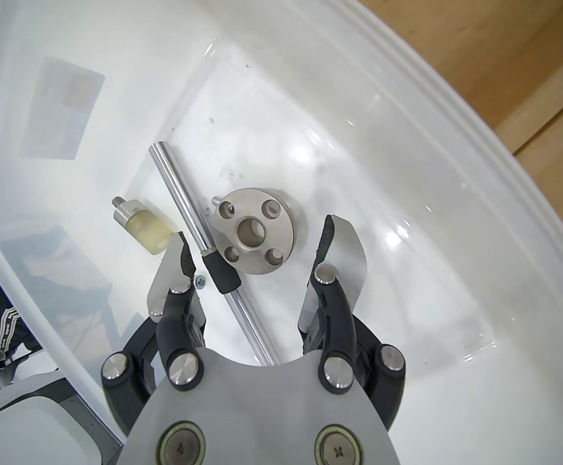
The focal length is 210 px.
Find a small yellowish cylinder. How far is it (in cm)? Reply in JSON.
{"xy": [140, 223], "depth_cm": 17.2}
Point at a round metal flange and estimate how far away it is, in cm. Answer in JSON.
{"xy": [254, 229], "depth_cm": 14.9}
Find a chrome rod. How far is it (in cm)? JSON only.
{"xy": [193, 220], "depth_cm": 16.4}
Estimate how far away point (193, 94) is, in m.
0.146
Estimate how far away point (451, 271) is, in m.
0.123
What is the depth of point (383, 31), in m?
0.102
